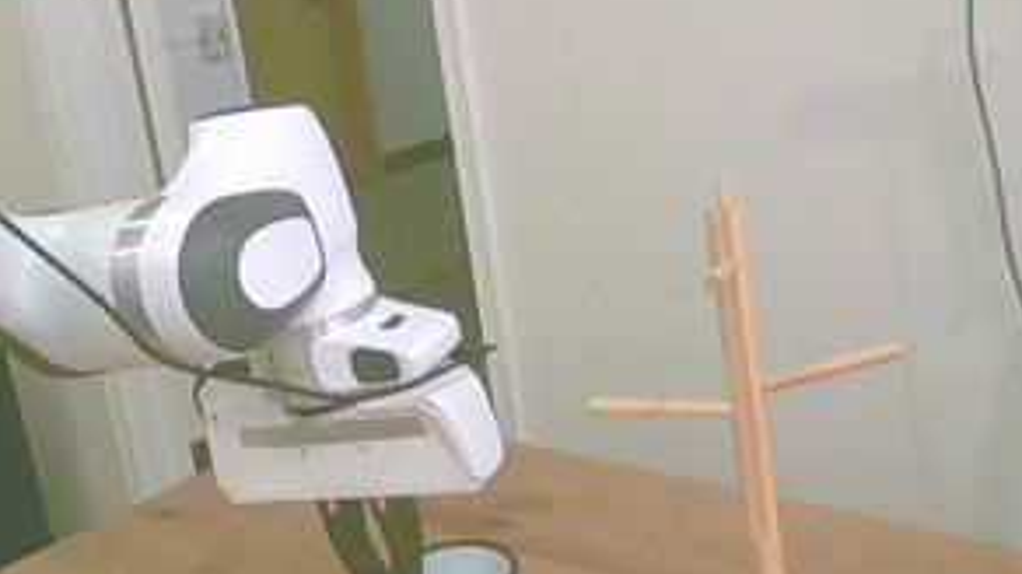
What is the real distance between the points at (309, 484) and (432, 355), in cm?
13.7
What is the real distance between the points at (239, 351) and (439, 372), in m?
0.13
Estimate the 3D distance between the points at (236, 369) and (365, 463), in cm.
10.9
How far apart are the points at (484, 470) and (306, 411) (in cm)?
11.6
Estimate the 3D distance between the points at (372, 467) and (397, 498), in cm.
2.7
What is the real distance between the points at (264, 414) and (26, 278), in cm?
18.1
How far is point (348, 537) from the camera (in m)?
0.89
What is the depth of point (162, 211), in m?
0.74
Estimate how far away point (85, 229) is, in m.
0.76
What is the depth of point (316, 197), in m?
0.81
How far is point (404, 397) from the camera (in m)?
0.82
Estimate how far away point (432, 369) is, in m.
0.82
